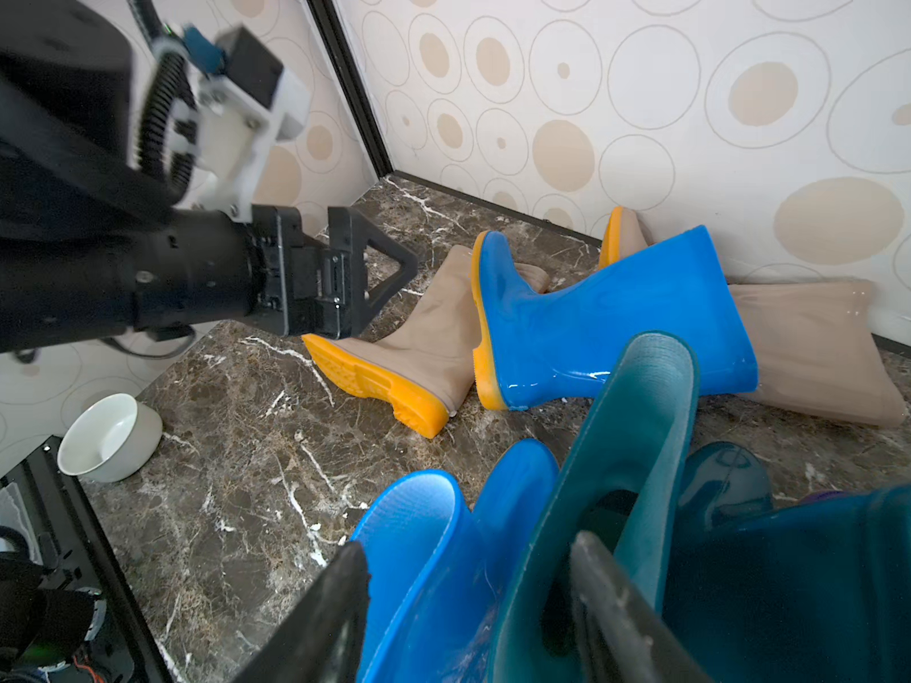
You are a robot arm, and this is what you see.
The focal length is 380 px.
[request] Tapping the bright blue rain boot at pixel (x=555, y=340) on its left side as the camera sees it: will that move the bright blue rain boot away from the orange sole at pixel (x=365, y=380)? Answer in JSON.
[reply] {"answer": "yes"}
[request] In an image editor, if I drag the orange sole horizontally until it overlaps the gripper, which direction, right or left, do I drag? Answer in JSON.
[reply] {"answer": "right"}
